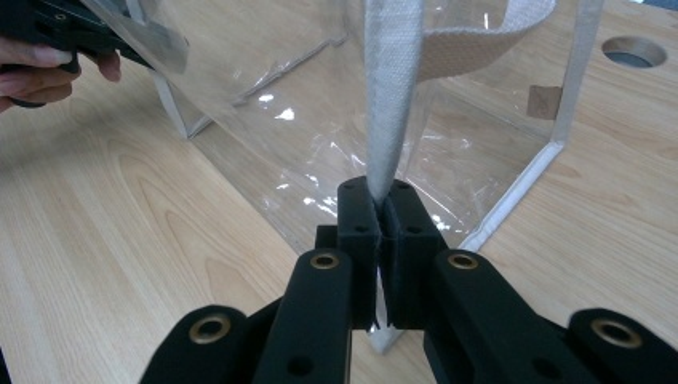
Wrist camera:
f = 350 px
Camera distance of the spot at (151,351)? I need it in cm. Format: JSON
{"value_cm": 20.8}
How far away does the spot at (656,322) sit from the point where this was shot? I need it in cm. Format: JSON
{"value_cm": 18.8}
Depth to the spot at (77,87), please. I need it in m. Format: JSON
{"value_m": 0.380}
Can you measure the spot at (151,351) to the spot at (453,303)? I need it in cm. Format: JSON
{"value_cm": 20.9}
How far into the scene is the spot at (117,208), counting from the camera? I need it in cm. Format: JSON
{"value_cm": 27.4}
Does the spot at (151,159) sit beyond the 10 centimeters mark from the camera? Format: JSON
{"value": true}
